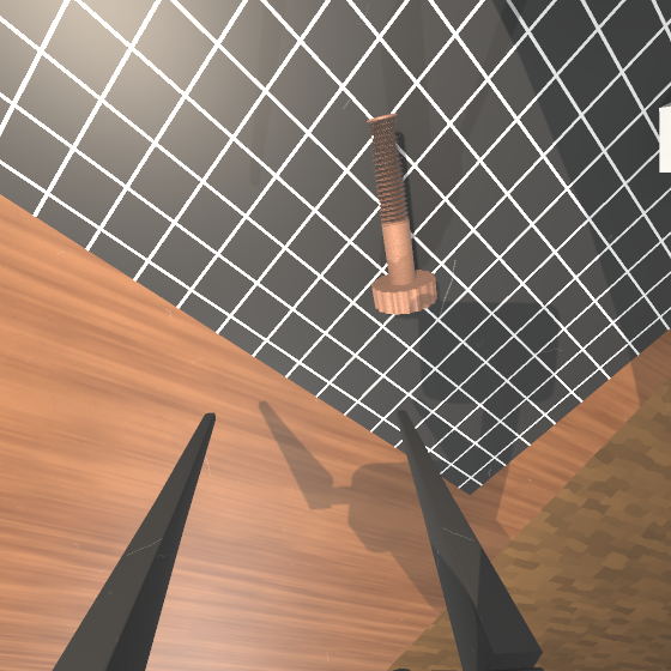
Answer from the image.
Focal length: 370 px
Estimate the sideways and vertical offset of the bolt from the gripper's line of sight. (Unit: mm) 39 to the right / 69 up
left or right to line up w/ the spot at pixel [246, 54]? left
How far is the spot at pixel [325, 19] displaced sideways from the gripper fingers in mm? 11 to the right
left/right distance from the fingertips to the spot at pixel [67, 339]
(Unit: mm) 112 to the left
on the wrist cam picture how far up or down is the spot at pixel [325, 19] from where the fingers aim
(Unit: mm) 142 up
